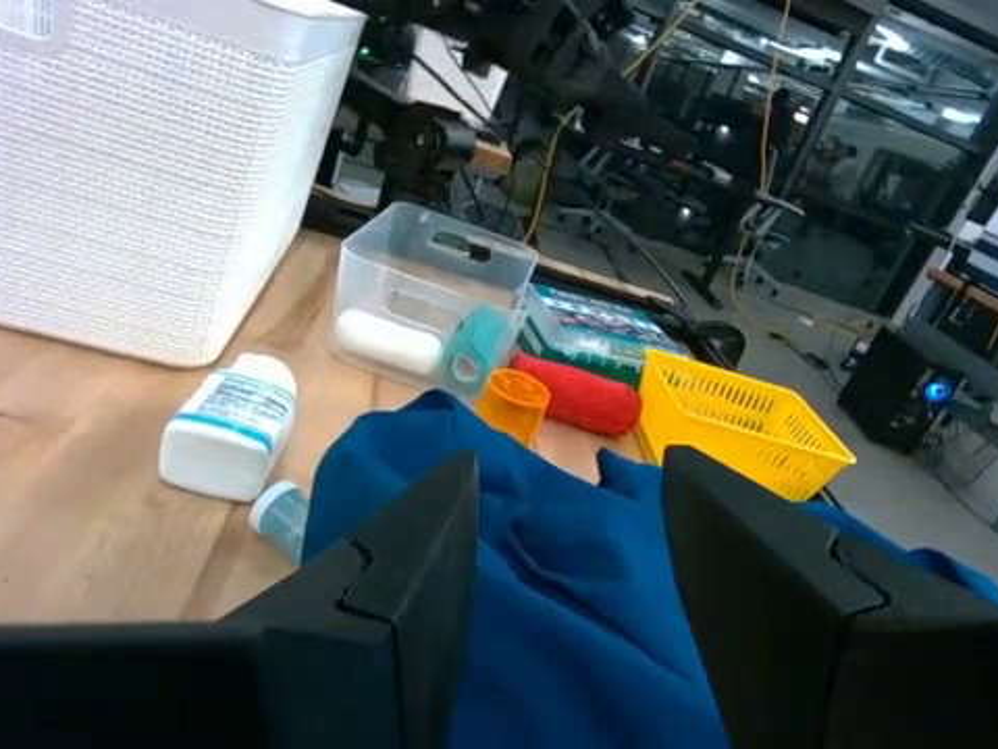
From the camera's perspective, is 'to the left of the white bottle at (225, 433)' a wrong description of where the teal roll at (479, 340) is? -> yes
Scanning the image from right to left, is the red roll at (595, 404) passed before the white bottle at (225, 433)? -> yes
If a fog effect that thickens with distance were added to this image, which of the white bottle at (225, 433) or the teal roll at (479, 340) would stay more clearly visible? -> the white bottle
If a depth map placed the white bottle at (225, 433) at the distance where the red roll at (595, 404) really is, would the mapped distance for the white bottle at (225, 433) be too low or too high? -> too high
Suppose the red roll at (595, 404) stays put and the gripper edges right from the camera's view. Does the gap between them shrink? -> yes
